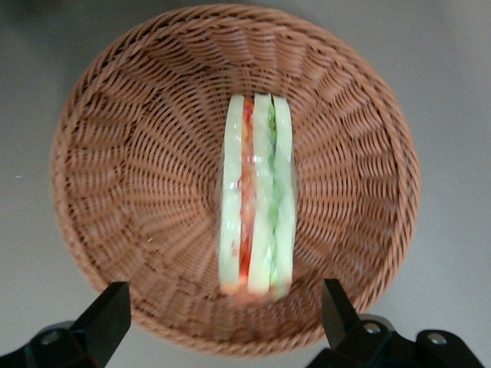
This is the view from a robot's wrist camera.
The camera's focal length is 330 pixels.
[request] Find the true width of the basket.
A. 53.2 cm
B. 29.1 cm
[reply] B
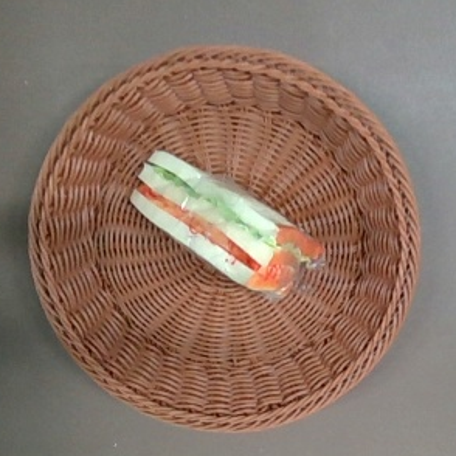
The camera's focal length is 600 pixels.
[request] Find the true width of the round reddish-brown wicker basket.
A. 29.6 cm
B. 97.4 cm
C. 16.3 cm
D. 53.7 cm
[reply] A
